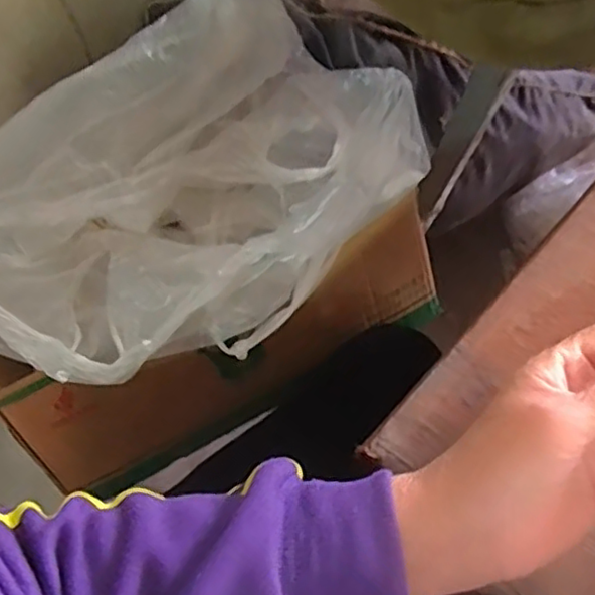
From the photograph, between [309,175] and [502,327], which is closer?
[502,327]

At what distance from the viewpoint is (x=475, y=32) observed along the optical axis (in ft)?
1.712

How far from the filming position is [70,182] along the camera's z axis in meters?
0.514

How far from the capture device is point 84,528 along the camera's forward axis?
0.298 m

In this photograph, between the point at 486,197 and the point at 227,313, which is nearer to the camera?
the point at 227,313

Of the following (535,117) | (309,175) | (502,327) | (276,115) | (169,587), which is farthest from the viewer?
(535,117)

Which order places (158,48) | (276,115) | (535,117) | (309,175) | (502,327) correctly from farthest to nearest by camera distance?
(535,117) → (276,115) → (309,175) → (158,48) → (502,327)

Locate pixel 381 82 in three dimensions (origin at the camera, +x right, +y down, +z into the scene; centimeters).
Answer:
(7.3, -18.8, 58.0)

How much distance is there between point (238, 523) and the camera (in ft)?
0.905

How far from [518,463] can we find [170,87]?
1.258ft

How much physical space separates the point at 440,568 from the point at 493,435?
0.060m

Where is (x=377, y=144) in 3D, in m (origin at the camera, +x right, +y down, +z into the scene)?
(0.064, -0.123, 0.530)

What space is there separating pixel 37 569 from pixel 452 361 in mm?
214

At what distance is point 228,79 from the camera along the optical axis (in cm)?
54.4

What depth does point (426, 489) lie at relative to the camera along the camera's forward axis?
0.280 metres

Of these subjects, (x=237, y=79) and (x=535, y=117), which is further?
(x=535, y=117)

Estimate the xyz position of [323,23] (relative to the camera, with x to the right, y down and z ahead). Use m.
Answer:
(0.031, -0.341, 0.821)

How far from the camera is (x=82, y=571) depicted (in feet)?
0.921

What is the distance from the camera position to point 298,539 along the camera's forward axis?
28.2 centimetres

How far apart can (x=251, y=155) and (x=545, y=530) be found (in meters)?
0.385

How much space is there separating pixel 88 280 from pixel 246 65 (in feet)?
0.727

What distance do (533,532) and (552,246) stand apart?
150mm

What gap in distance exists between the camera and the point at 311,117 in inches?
24.04
